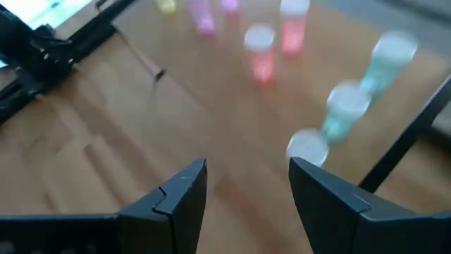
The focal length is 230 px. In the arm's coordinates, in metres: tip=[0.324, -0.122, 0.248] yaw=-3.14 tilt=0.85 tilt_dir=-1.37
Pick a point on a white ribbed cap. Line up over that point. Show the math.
White ribbed cap: pixel (397, 46)
Spot straight below the gripper: (277, 217)
Gap right in the image: about 0.109 m
Gap up in the image: about 0.101 m
Image right, in the arm's axes = (cos(yaw), sin(yaw)) = (cos(-3.14), sin(-3.14)) = (-1.000, -0.002)
Image up, in the arm's axes = (-sin(yaw), cos(yaw)) = (0.002, -1.000)
Move = gap right * image right + gap up * image up = 0.109 * (-1.000, -0.002) + 0.101 * (0.002, -1.000) = (-0.109, -0.101) m
Target = tip + move = (0.324, -0.122) + (-0.109, -0.101) = (0.215, -0.223) m
Length of the move = sqrt((-0.109)^2 + (-0.101)^2) = 0.149 m
Already lined up (within 0.02 m)? 0.149 >= 0.02, so no
